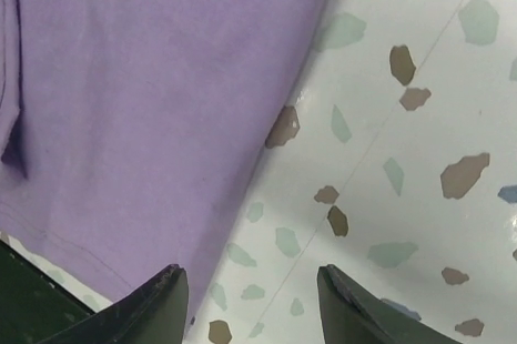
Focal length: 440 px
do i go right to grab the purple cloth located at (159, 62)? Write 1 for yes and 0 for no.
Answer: 0
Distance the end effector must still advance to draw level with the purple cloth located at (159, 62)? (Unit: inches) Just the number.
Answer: 3.8
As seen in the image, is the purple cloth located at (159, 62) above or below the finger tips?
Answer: above
